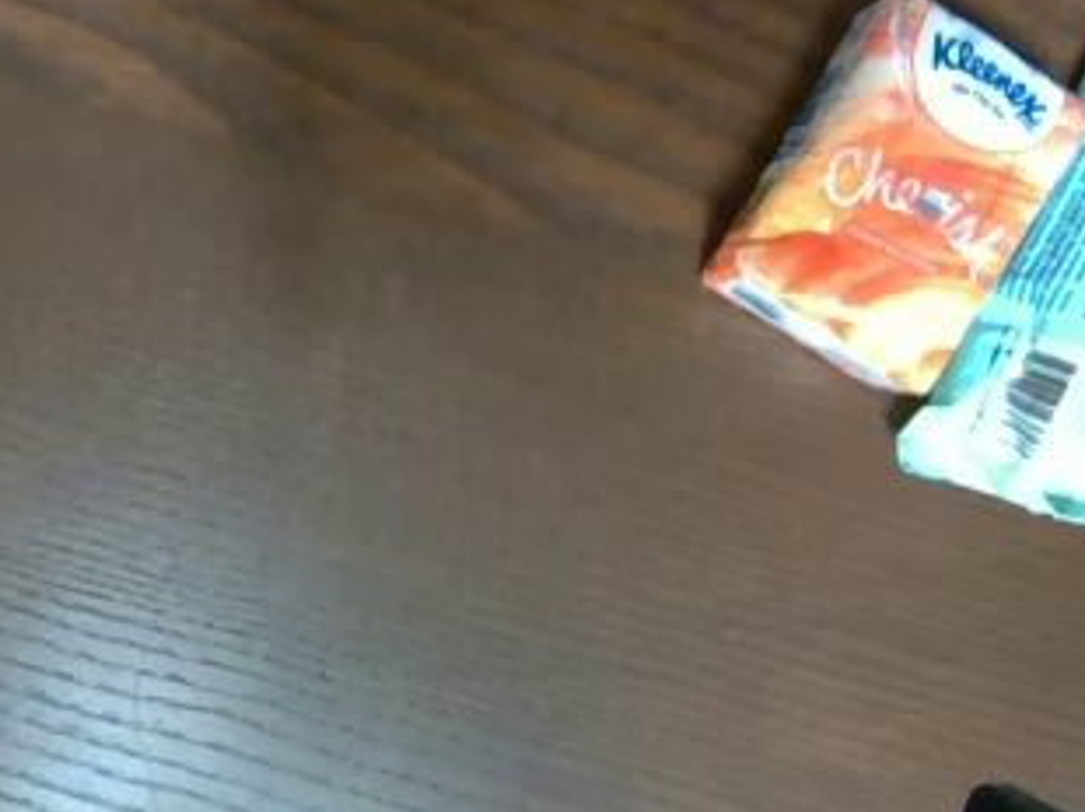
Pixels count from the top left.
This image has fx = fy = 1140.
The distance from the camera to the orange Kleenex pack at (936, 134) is 240 millimeters.
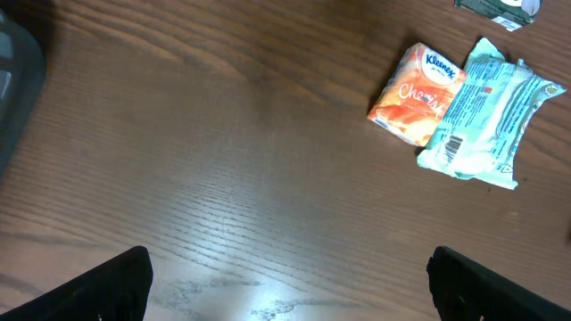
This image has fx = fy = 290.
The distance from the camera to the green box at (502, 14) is 254 millimeters.
